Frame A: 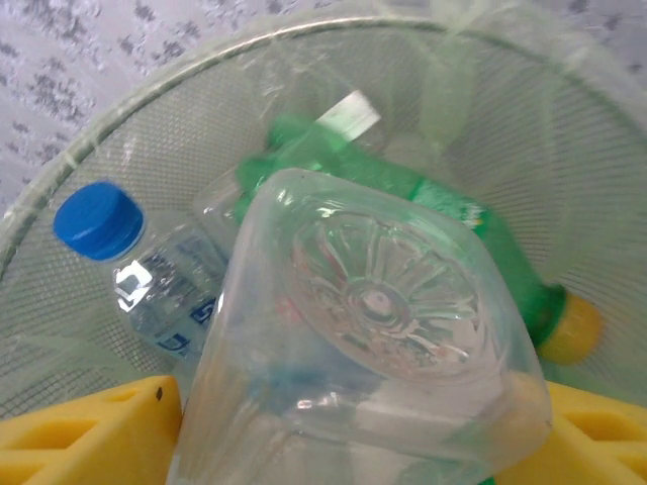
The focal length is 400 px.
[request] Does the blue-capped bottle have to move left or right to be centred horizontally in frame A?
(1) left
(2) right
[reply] 2
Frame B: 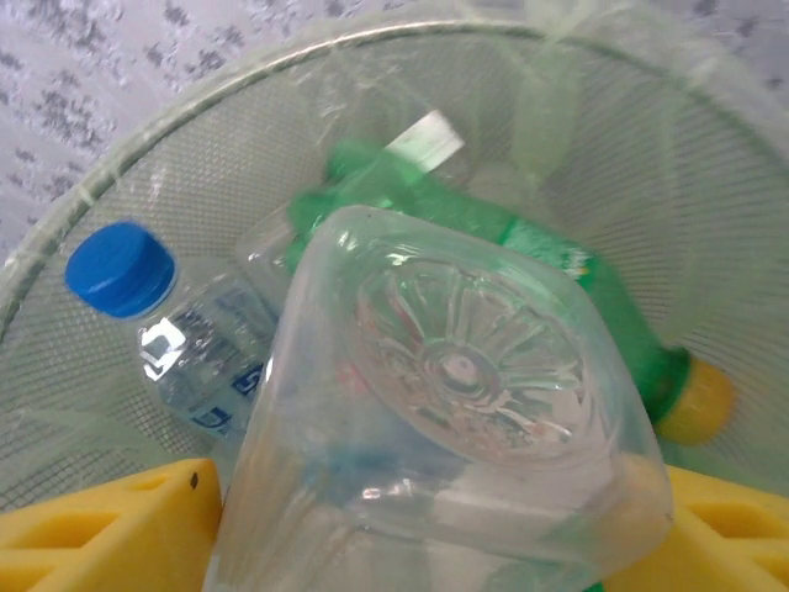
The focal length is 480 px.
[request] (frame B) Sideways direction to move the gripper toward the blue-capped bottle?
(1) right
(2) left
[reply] 2
